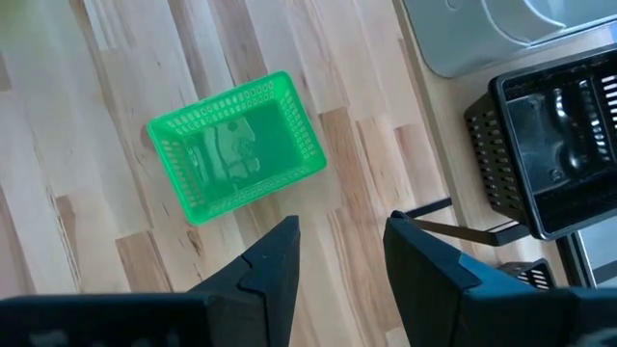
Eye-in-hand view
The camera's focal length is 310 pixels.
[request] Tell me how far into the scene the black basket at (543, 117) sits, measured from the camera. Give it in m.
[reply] 0.263 metres
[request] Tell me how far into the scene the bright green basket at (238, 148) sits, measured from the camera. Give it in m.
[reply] 0.375 metres
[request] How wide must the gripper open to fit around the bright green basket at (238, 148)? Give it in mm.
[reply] 153 millimetres
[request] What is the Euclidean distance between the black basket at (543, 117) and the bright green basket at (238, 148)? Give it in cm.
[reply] 30.6 centimetres
